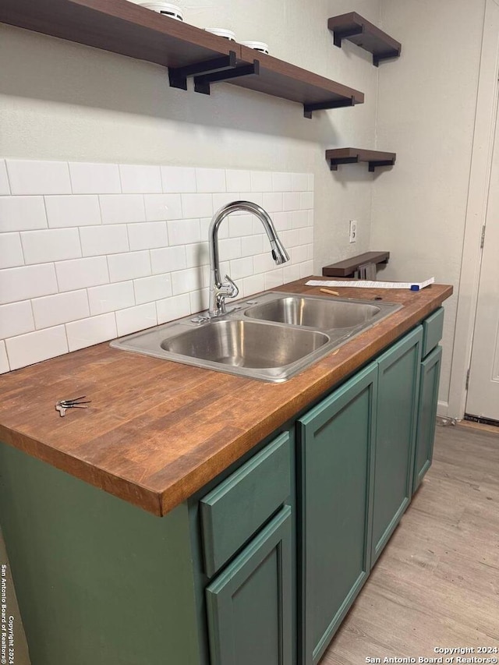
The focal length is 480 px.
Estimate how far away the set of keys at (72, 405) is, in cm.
94.6
